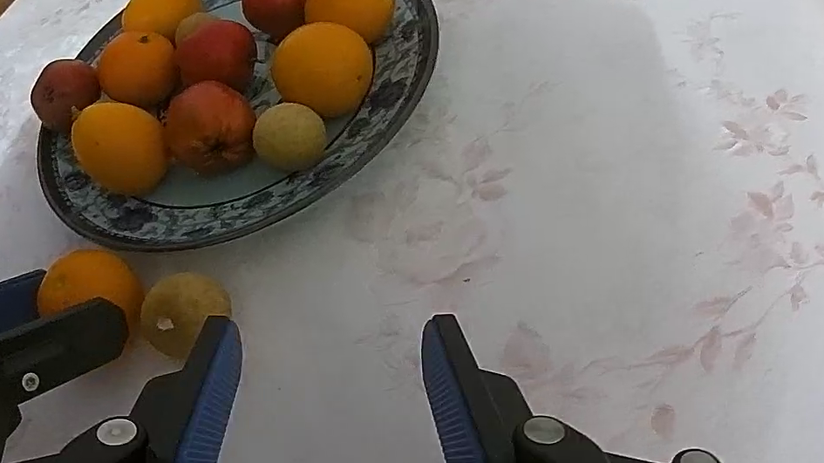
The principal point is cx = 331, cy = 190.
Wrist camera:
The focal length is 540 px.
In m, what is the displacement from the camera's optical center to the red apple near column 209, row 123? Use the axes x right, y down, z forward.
(-0.041, -0.023, 0.174)
